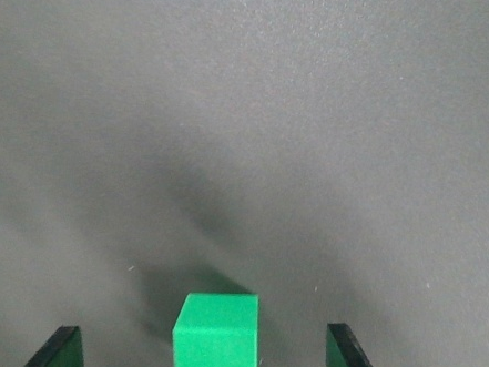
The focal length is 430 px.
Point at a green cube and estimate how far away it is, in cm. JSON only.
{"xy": [216, 349], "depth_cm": 17.5}
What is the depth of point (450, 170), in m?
0.190
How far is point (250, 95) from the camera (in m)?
0.189
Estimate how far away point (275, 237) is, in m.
0.202
